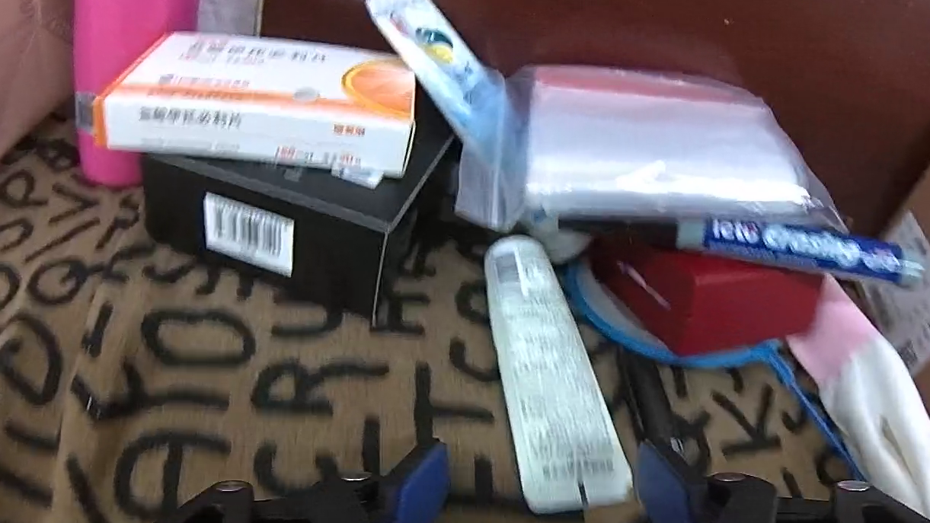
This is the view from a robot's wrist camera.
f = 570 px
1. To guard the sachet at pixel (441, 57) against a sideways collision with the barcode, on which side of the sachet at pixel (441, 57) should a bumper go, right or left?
Left
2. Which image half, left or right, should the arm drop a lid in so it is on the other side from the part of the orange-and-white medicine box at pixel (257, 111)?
Right
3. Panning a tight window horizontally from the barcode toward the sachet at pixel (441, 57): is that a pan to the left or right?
Right
